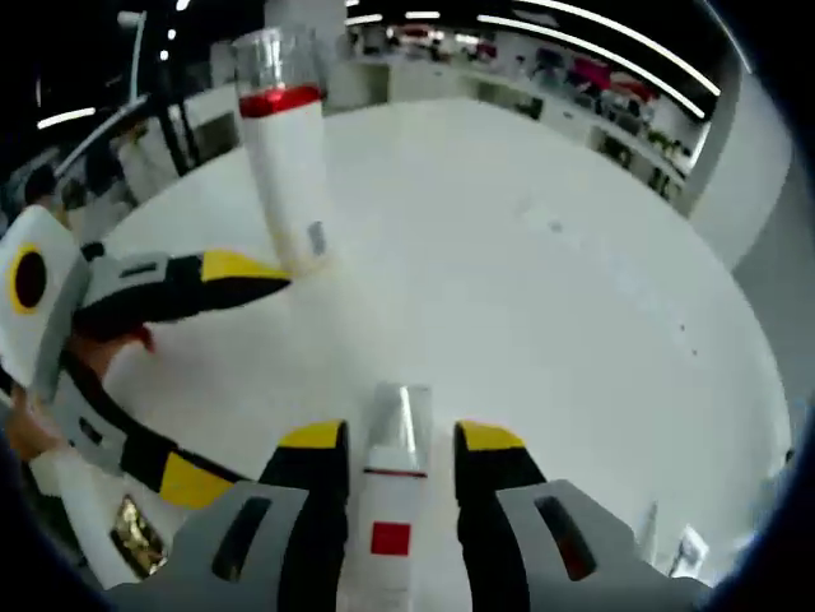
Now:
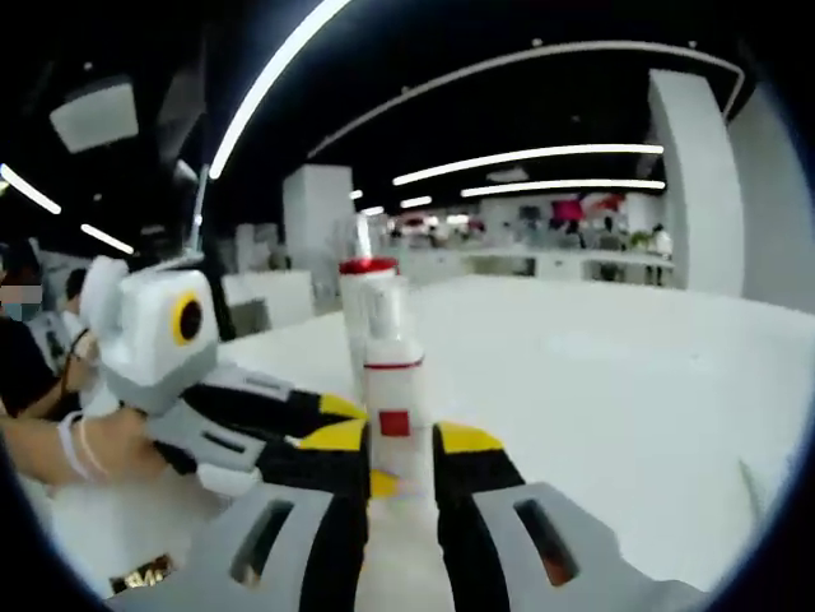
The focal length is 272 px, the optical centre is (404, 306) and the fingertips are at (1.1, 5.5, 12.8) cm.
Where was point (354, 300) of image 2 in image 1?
[258, 146]
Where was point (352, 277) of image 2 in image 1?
[255, 119]
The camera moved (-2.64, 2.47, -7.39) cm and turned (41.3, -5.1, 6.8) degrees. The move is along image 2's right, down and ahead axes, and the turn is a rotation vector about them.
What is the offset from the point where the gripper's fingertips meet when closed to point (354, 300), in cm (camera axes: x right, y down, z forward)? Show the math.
Same point in image 1: (258, 146)
Lens distortion: too large to triangulate
Depth by eye: about 21.5 cm
Right of the camera = (x - centre x) * depth / focal length = (354 - 404) * 21.5 / 272 = -4.0 cm
Down from the camera = (y - centre y) * depth / focal length = (300 - 306) * 21.5 / 272 = -0.5 cm
Offset = (right, down, depth) - fingertips = (-4.0, -0.5, 21.5) - (1.1, 5.5, 12.8) = (-5.1, -6.0, 8.7) cm
Between the fingers? no
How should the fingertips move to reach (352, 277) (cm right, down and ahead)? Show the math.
Same point in image 1: (255, 119)
Lens distortion: too large to triangulate
Depth by eye: about 21.2 cm
Right of the camera: about -4.2 cm
Down from the camera: about -2.3 cm
Offset = (right, down, depth) - fingertips = (-4.2, -2.3, 21.2) - (1.1, 5.5, 12.8) = (-5.3, -7.8, 8.4) cm
Between the fingers? no
